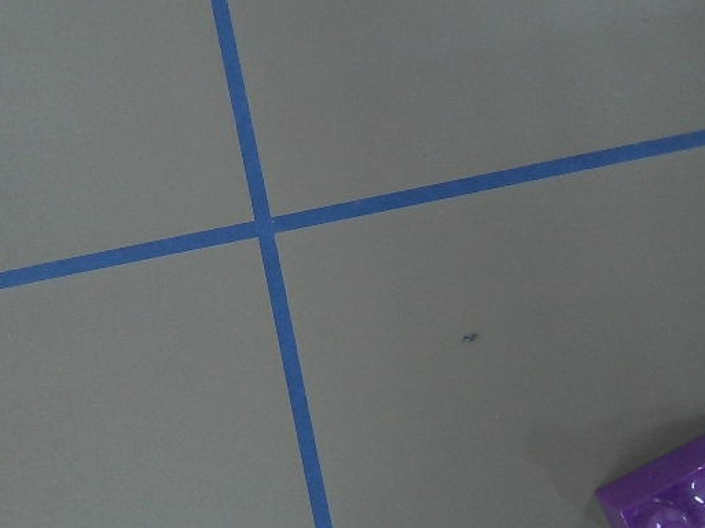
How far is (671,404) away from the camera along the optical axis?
1.244 feet

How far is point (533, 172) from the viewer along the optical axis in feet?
1.27

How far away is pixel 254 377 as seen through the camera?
0.38 metres

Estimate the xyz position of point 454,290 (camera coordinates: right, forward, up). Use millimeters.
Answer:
(61, 384, -16)

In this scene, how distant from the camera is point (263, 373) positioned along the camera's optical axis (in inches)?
15.05

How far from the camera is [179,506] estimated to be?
378 millimetres

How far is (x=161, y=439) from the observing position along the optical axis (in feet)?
1.25

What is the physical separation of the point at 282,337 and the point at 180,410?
0.242 feet

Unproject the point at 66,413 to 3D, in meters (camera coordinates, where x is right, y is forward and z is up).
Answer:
(-0.169, 0.382, -0.088)

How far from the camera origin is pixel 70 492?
379 mm

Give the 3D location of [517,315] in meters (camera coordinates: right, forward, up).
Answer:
(0.100, 0.383, -0.031)

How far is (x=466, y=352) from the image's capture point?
0.38 meters

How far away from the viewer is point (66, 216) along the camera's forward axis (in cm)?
38.9

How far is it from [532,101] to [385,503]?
0.26 metres

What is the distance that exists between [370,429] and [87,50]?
0.29m

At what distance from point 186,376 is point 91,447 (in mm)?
69

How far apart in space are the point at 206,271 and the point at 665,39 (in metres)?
0.32

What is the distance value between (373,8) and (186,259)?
0.626ft
